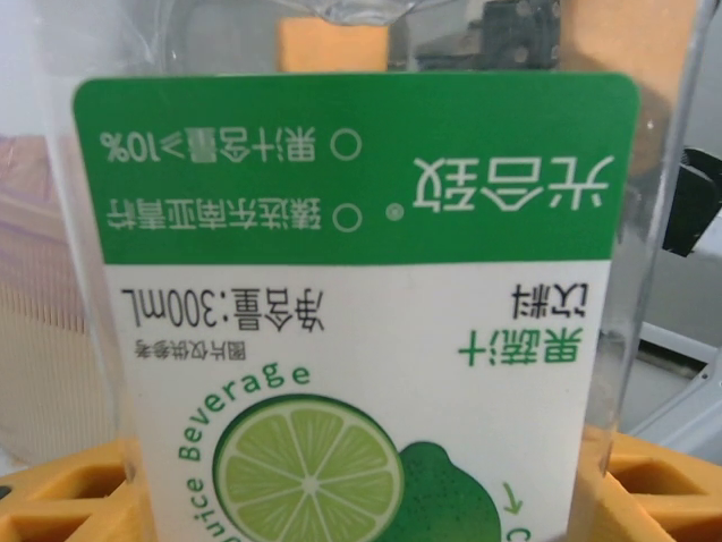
<question>Length of the straight line joining the surface at column 126, row 225 and the surface at column 422, row 204?
A) 6.1 cm B) 3.0 cm C) 1.5 cm</question>
<answer>B</answer>
<question>So how far is the surface at column 274, row 324 from the surface at column 506, row 305?</question>
<answer>2.4 cm.</answer>
<question>Please tell me whether the surface at column 18, row 315 or the surface at column 126, row 225 is farther from the camera.
A) the surface at column 126, row 225 B) the surface at column 18, row 315</question>
<answer>B</answer>
<question>How far is the surface at column 132, row 379 from where the picture was taken?
A) 5.2 cm B) 9.9 cm C) 19.2 cm D) 37.0 cm</question>
<answer>A</answer>
<question>Which is the closer of the two, the surface at column 19, row 171 or the surface at column 422, row 204?
A) the surface at column 19, row 171 B) the surface at column 422, row 204</question>
<answer>B</answer>
<question>What is the Euclidean distance between the surface at column 132, row 379 and the surface at column 19, row 171?
A) 84.2 cm B) 48.8 cm</question>
<answer>B</answer>
